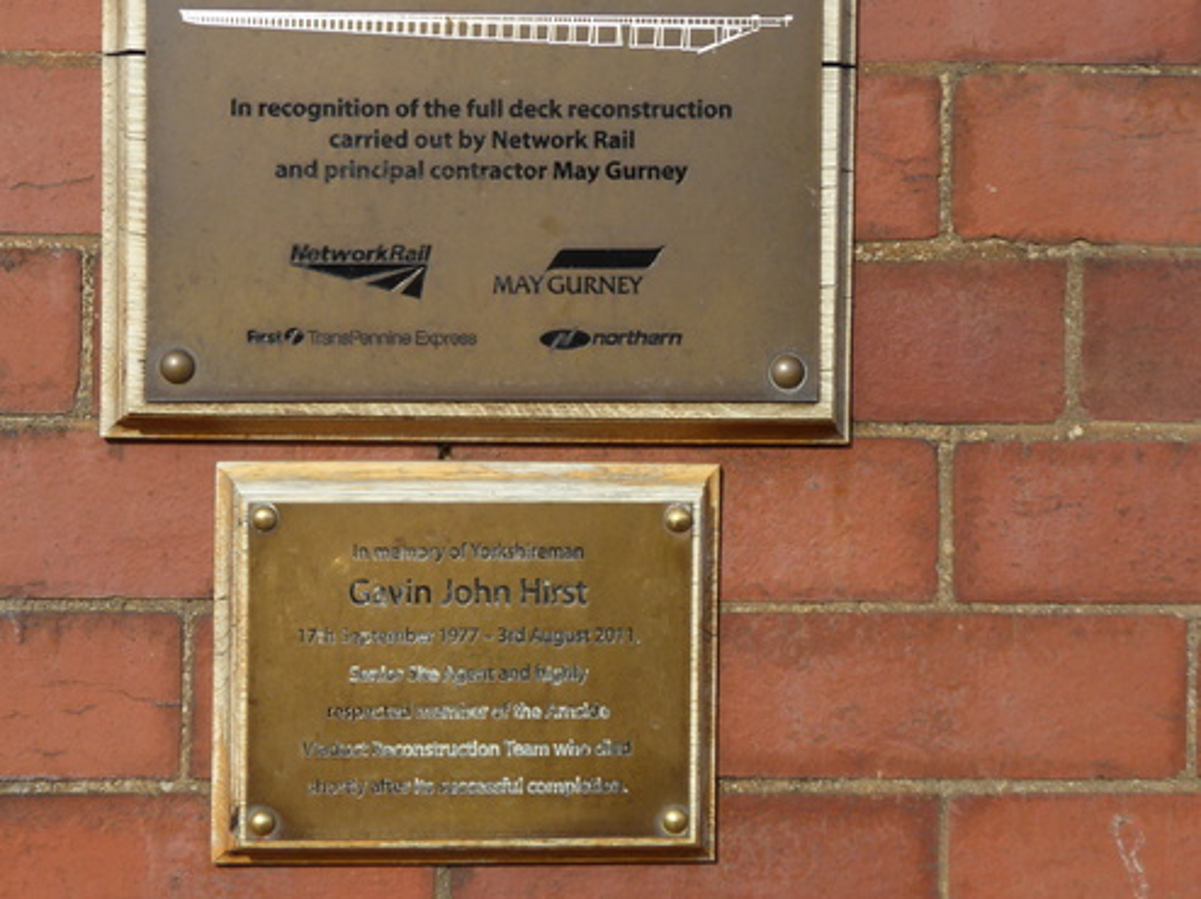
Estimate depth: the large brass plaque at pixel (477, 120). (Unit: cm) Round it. Roughly 108 cm
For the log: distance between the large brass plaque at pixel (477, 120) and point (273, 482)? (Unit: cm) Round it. Roughly 19 cm
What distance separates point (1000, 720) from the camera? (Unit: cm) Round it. Roughly 111 cm
